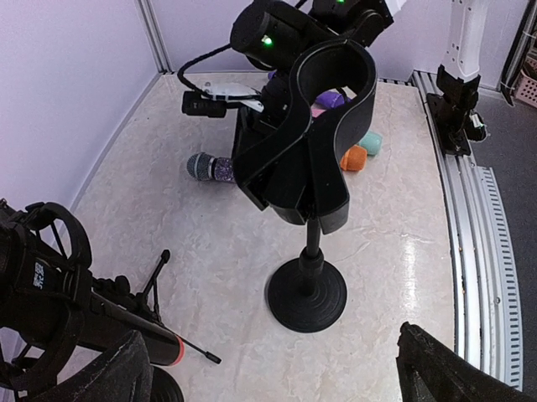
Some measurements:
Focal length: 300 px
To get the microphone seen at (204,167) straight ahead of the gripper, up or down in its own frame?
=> Down.
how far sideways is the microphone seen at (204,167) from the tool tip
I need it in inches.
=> Left by 4.3 inches.
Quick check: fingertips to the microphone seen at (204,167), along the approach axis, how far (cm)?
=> 40.3 centimeters.
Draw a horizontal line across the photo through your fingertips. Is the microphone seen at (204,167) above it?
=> Yes.
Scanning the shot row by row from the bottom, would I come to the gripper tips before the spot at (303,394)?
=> No.
